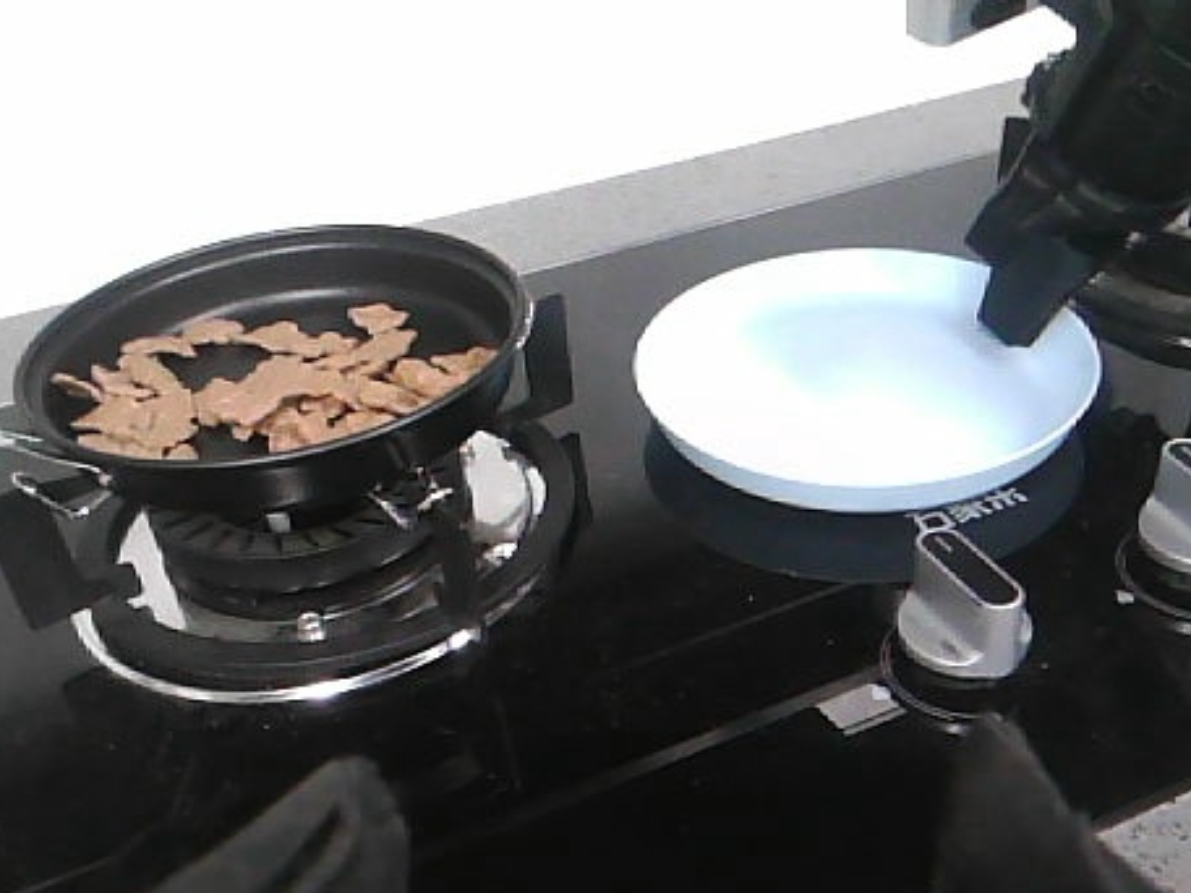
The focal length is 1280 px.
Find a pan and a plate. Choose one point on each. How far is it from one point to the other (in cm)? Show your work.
Pan: pixel (309, 275), depth ≈ 49.7 cm
Plate: pixel (826, 379), depth ≈ 53.9 cm
Difference in the image plane ≈ 20.7 cm
Depth difference = 53.9 − 49.7 = 4.2 cm
Straight-line distance = √(difference in the image plane² + depth difference²) = √(20.7² + 4.2²) = 21.1 cm
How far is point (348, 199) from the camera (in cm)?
69.8
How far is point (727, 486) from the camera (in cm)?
49.4
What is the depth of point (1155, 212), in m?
0.466
